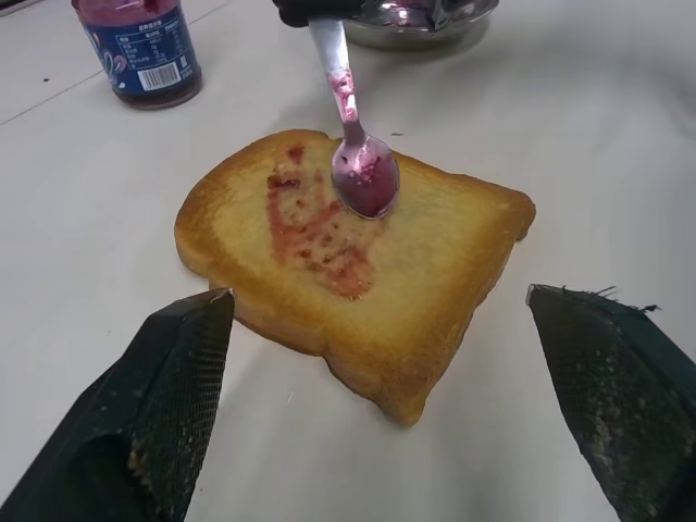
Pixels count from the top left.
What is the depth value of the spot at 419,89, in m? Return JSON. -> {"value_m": 0.286}
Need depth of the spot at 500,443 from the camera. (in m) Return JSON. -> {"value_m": 0.147}
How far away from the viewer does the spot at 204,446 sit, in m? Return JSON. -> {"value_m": 0.082}
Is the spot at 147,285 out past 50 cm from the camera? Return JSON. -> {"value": false}
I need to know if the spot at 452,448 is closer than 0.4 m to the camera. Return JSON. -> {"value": true}
